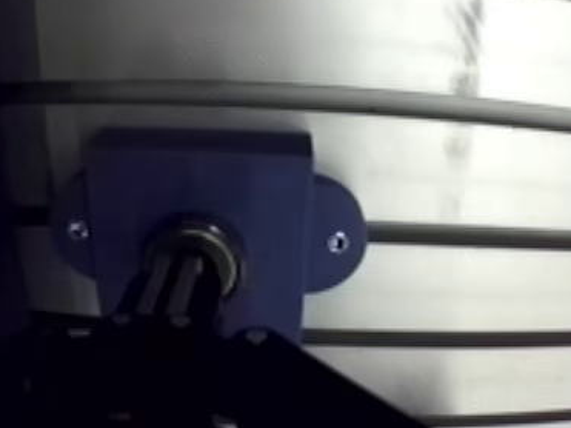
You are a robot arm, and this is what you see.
Seen from the camera, the surface at (x=559, y=147) lies at a depth of 20.6 centimeters.
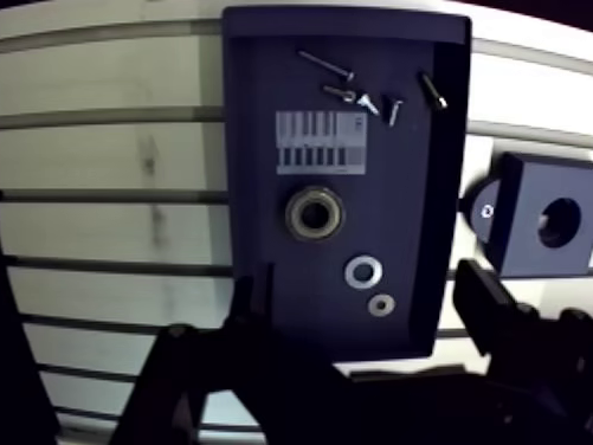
Seen from the camera, the surface at (x=239, y=259) lies at a depth of 25.1 centimeters.
